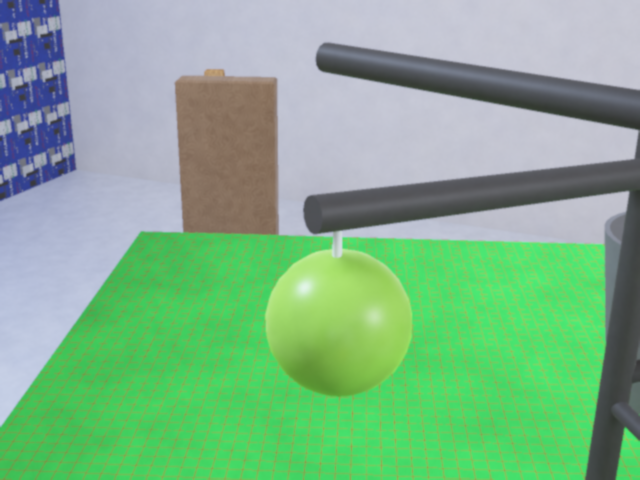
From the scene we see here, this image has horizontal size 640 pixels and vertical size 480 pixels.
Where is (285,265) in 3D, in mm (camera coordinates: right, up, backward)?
(-33, -24, -783)

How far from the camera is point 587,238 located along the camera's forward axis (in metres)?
3.295

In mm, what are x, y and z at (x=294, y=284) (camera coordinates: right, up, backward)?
(-7, -12, -228)

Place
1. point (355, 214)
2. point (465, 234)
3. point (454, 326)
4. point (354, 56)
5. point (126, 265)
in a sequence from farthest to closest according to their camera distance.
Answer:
point (465, 234) → point (126, 265) → point (454, 326) → point (354, 56) → point (355, 214)

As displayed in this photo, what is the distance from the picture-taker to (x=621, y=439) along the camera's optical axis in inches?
12.74

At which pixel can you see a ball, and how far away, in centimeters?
(338, 323), 22.0 centimeters

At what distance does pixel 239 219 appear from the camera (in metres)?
1.672

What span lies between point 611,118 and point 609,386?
0.337 ft

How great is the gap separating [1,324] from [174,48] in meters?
1.627

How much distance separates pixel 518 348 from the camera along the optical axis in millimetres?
637

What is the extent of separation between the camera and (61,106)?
13.101 ft

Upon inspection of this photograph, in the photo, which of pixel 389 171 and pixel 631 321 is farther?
pixel 389 171

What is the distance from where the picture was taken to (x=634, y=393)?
0.458 metres

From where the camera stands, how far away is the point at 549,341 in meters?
0.648

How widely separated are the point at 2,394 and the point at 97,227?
1.276 m

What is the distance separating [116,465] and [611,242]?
31.5cm

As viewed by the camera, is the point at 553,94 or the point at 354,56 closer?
the point at 553,94

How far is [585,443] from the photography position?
0.523 meters
